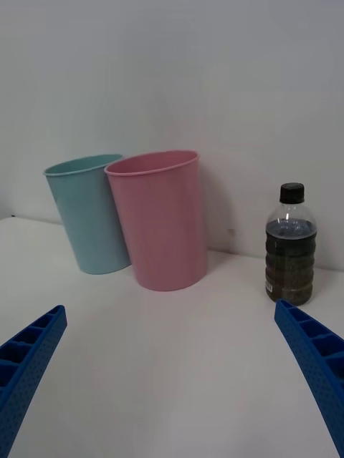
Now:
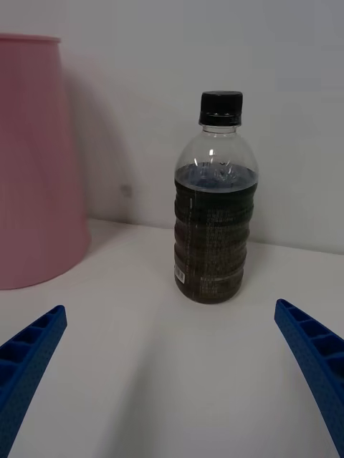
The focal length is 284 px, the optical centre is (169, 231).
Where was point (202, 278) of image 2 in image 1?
[283, 289]
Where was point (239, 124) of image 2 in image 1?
[303, 201]
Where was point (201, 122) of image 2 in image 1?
[280, 201]
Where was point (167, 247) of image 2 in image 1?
[260, 271]
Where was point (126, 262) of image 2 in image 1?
[233, 279]
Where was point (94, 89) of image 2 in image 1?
[214, 171]
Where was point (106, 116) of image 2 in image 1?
[220, 186]
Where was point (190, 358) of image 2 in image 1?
[275, 334]
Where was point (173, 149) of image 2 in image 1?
[264, 205]
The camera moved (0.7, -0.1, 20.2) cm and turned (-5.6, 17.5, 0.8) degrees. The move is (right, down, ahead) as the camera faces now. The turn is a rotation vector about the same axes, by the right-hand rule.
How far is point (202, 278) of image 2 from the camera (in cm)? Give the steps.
In image 1: (283, 289)
Lens distortion: small
Without the rotation = (283, 289) rotated by (5.6, -17.5, -0.8) degrees = (190, 257)
Shift in y = 257 − 278 = -21 px
Pixels from centre = 257 − 231 = 26 px
Depth = (focal length × move down − pixels from centre × move ahead) / shift = (284 × (-0.1) − 26 × 20.2) / (-21) = (-28.4 − 525.2) / (-21) = -553.6 / (-21) = 26.4 cm
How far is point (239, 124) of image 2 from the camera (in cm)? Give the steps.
In image 1: (303, 201)
Lens distortion: small
Without the rotation = (303, 201) rotated by (5.6, -17.5, -0.8) degrees = (208, 175)
Shift in y = 175 − 124 = 51 px
Pixels from centre = 175 − 231 = -56 px
Depth = (focal length × move down − pixels from centre × move ahead) / shift = (284 × (-0.1) − (-56) × 20.2) / 51 = (-28.4 − (-1131.2)) / 51 = 1102.8 / 51 = 21.6 cm
